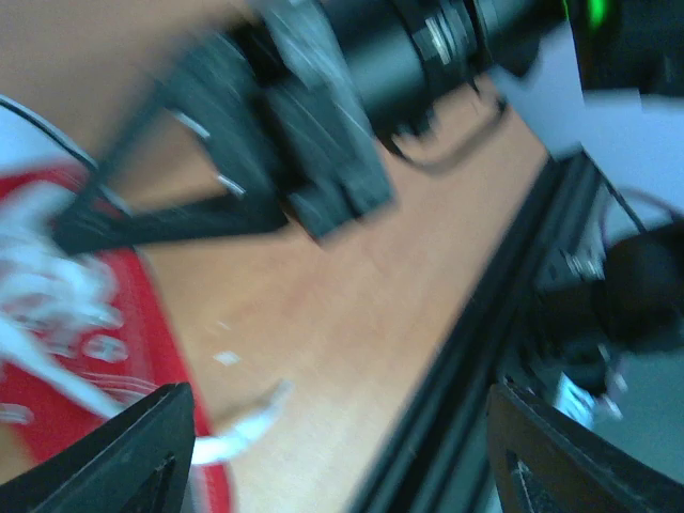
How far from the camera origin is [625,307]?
11.69 inches

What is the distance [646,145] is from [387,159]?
40.5 centimetres

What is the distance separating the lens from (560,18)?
14.4 centimetres

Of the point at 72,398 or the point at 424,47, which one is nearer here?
the point at 424,47

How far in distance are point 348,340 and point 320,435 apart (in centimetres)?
6.4

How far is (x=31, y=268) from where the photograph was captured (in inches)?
6.65

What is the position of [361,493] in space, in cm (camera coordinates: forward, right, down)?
(25.7, 1.5, 14.5)

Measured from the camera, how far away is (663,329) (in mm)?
274

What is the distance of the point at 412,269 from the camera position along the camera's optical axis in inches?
13.38

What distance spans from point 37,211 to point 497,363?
1.077 ft

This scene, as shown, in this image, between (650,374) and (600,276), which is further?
(650,374)

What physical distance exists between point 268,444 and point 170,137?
0.201 metres

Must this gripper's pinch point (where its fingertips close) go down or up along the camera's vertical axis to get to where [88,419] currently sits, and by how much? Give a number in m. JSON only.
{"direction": "down", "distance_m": 0.029}

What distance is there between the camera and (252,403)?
0.796ft

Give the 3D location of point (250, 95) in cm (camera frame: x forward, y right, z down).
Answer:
(11.5, -2.4, -4.5)

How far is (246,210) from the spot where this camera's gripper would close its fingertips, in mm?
69

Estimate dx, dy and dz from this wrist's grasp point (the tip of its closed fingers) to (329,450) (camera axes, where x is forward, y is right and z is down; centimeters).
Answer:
(16.1, -0.6, 8.4)

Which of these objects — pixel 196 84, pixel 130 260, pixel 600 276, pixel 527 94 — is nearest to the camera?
pixel 196 84

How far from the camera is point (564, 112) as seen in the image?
1.868ft

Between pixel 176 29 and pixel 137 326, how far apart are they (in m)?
0.232

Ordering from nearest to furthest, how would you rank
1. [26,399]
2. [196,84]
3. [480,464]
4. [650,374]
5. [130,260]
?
[196,84] → [26,399] → [130,260] → [480,464] → [650,374]

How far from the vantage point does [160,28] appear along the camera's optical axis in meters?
0.296

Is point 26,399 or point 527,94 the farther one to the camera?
point 527,94

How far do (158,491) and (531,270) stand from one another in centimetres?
40.0

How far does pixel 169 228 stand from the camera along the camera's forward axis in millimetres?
135

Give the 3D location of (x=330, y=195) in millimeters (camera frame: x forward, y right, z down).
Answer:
(117, -2, -18)

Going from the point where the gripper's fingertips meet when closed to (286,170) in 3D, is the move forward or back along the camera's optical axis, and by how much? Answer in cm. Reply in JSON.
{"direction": "forward", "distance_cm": 3.2}
